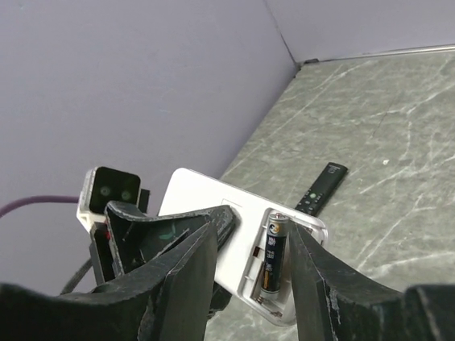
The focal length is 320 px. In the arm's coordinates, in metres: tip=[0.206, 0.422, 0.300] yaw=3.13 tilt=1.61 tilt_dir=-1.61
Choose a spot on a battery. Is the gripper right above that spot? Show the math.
Battery: at (278, 225)
Where the gripper would land: (268, 247)
Gap right in the image ~ 0.011 m
Gap up in the image ~ 0.002 m
Image right, in the arm's axes = (cos(yaw), sin(yaw)) = (cos(3.13), sin(3.13)) = (-1.000, 0.012)
Image up, in the arm's axes = (-sin(yaw), cos(yaw)) = (-0.012, -1.000)
Move = gap right * image right + gap up * image up = 0.011 * (-1.000, 0.012) + 0.002 * (-0.012, -1.000) = (-0.011, -0.002) m
Goal = tip + move = (0.206, 0.422) + (-0.011, -0.002) = (0.195, 0.420) m
Distance to move = sqrt((-0.011)**2 + (-0.002)**2) = 0.011 m
Lined up (within 0.02 m)? 0.011 < 0.02, so yes
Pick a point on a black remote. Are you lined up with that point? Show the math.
Black remote: at (333, 173)
Where the gripper would land: (268, 247)
Gap right in the image ~ -0.015 m, ignoring height (the point only appears right of the landing spot because of the viewpoint)
Gap up in the image ~ 0.291 m
Image right, in the arm's axes = (cos(yaw), sin(yaw)) = (cos(3.13), sin(3.13)) = (-1.000, 0.012)
Image up, in the arm's axes = (-sin(yaw), cos(yaw)) = (-0.012, -1.000)
Move = gap right * image right + gap up * image up = -0.015 * (-1.000, 0.012) + 0.291 * (-0.012, -1.000) = (0.012, -0.291) m
Goal = tip + move = (0.206, 0.422) + (0.012, -0.291) = (0.218, 0.131) m
Distance to move = sqrt(0.012**2 + (-0.291)**2) = 0.291 m
Lined up (within 0.02 m)? 0.291 >= 0.02, so no
